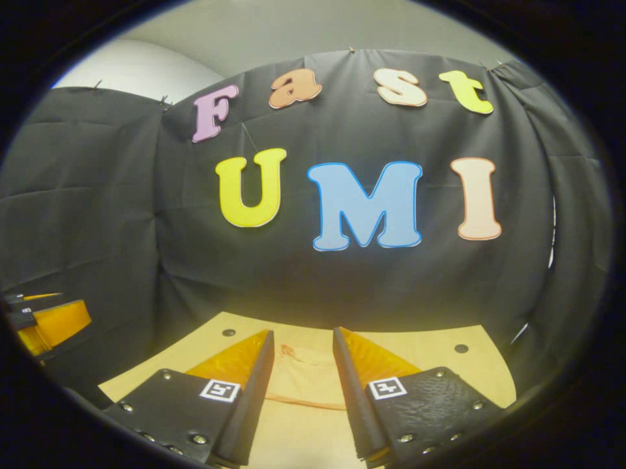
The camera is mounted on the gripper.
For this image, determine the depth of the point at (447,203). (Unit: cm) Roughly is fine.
57
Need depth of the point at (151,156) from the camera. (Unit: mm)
868
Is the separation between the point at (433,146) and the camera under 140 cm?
yes
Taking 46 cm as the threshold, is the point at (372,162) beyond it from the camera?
yes
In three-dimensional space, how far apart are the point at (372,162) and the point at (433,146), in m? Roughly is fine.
0.24
